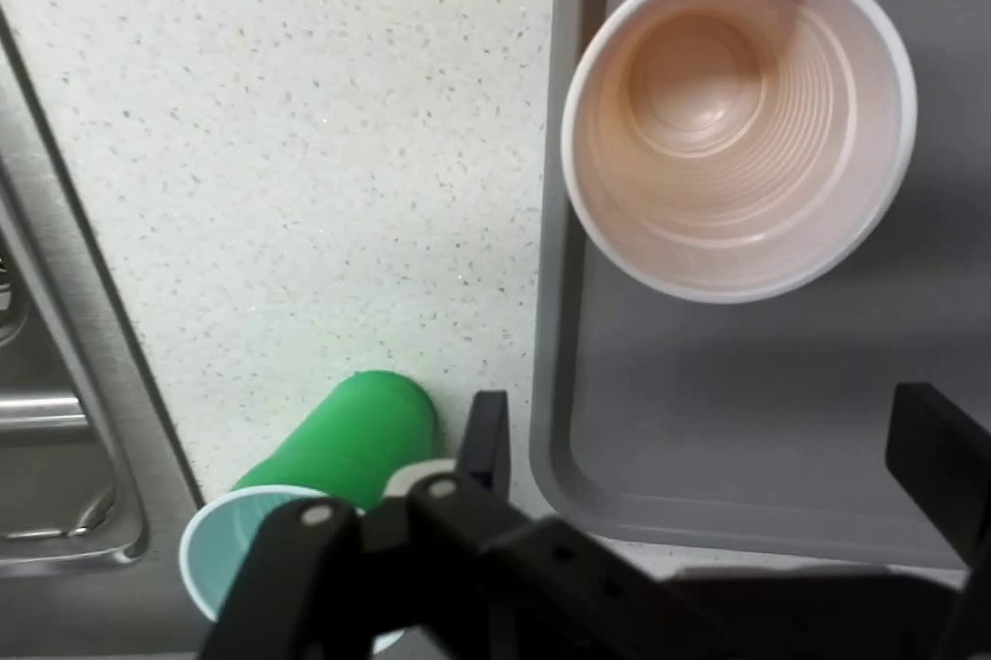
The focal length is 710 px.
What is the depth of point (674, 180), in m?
0.277
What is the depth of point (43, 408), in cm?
52.0
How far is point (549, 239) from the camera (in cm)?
31.7
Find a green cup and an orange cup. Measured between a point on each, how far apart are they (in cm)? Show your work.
Green cup: pixel (335, 445), depth ≈ 29.4 cm
Orange cup: pixel (739, 150), depth ≈ 28.8 cm
Offset across the image ≈ 20.5 cm
Depth offset = 29.4 - 28.8 = 0.6 cm
Total distance = √(offset across the image² + depth offset²) = √(20.5² + 0.6²) = 20.5 cm
